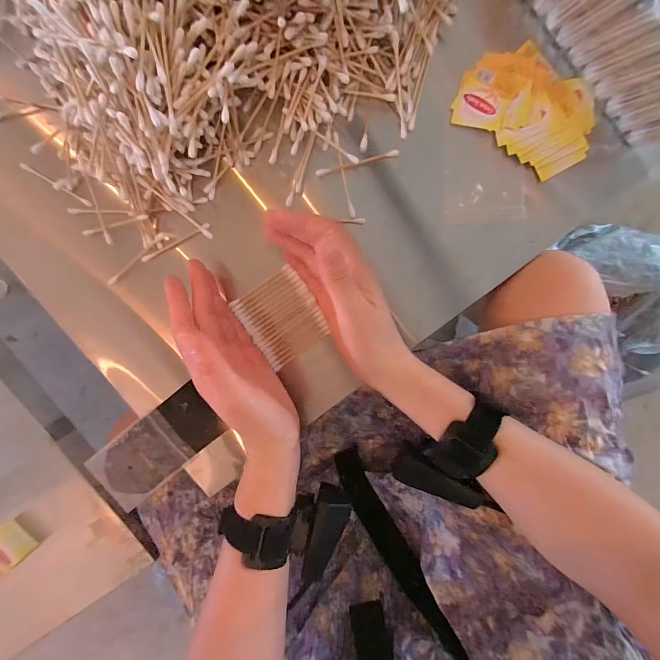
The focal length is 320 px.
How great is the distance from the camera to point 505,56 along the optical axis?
259 millimetres

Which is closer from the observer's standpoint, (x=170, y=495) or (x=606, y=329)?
(x=606, y=329)

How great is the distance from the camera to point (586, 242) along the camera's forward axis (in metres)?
0.717

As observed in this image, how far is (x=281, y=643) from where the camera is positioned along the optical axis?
244 mm

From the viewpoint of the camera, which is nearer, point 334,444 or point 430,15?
point 430,15

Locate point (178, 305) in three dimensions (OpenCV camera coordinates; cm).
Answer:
(-11.7, -1.9, 24.8)

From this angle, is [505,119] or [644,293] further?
[644,293]

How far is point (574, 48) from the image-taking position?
0.253 metres

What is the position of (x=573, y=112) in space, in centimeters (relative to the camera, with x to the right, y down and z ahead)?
(19.8, -17.7, 26.1)

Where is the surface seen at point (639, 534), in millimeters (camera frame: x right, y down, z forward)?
(193, 128, 200)

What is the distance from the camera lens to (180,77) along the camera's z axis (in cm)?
21.8

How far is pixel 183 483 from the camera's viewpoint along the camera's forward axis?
35.7 centimetres

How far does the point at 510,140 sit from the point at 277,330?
0.254 m

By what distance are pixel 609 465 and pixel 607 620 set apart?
0.111 metres

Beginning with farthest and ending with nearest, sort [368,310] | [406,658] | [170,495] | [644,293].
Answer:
[644,293] > [170,495] > [406,658] > [368,310]

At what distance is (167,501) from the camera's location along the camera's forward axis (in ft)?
1.152

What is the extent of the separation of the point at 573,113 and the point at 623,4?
63 millimetres

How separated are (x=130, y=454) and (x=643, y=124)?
0.528 metres

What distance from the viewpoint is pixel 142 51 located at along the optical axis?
0.668 ft

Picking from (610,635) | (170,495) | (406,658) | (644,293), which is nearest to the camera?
(610,635)

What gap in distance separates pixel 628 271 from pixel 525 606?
2.280 ft

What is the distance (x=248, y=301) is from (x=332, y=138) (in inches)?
6.20

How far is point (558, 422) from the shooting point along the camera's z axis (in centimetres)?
25.3
